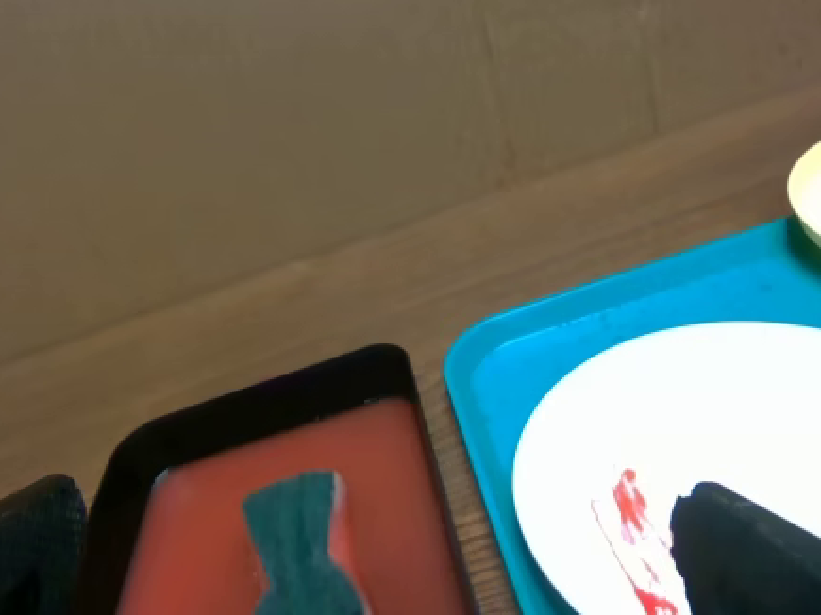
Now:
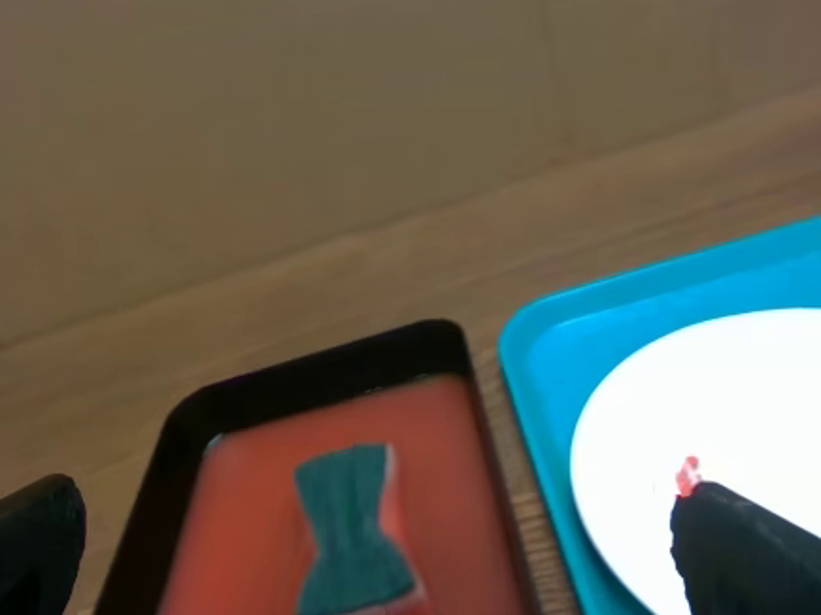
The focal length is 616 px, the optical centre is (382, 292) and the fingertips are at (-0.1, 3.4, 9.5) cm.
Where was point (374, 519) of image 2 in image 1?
[322, 547]
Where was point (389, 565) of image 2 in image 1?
[338, 594]
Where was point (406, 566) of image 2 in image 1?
[354, 595]
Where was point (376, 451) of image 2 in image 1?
[324, 479]
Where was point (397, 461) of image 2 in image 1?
[344, 488]
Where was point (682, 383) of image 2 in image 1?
[617, 398]
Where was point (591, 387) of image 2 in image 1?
[532, 406]
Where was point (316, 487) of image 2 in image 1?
[264, 518]
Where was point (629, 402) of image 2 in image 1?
[569, 419]
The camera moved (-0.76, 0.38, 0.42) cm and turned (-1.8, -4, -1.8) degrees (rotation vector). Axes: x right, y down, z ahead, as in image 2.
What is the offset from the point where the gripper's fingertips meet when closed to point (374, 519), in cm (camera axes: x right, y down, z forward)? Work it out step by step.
Match in image 1: (322, 547)
Lens distortion: small
Without the rotation = (322, 547) rotated by (1.8, 4, 1.8) degrees = (358, 522)
Disparity in x = 358 - 374 = -16 px
Pixels from centre = 358 - 382 = -24 px
Depth = (focal length * move right - pixels from centre * move ahead) / disparity = (616 * (-0.76) - (-24) * 0.42) / (-16) = (-468.16 - (-10.08)) / (-16) = -458.08 / (-16) = 28.6 cm
Right of the camera = (x - centre x) * depth / focal length = (374 - 382) * 28.6 / 616 = -0.4 cm
Down from the camera = (y - centre y) * depth / focal length = (519 - 292) * 28.6 / 616 = 10.5 cm
Offset = (right, down, depth) - fingertips = (-0.4, 10.5, 28.6) - (-0.1, 3.4, 9.5) = (-0.3, 7.1, 19.1) cm
Between the fingers? no
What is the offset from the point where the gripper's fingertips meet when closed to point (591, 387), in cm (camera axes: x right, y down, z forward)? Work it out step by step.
Match in image 1: (532, 406)
Lens distortion: small
Without the rotation = (532, 406) rotated by (1.8, 4, 1.8) degrees = (574, 394)
Disparity in x = 574 - 591 = -17 px
Pixels from centre = 574 - 382 = 192 px
Depth = (focal length * move right - pixels from centre * move ahead) / disparity = (616 * (-0.76) - 192 * 0.42) / (-17) = (-468.16 - 80.64) / (-17) = -548.8 / (-17) = 32.3 cm
Right of the camera = (x - centre x) * depth / focal length = (591 - 382) * 32.3 / 616 = 11.0 cm
Down from the camera = (y - centre y) * depth / focal length = (387 - 292) * 32.3 / 616 = 5.0 cm
Offset = (right, down, depth) - fingertips = (11.0, 5.0, 32.3) - (-0.1, 3.4, 9.5) = (11.1, 1.6, 22.8) cm
Between the fingers? no
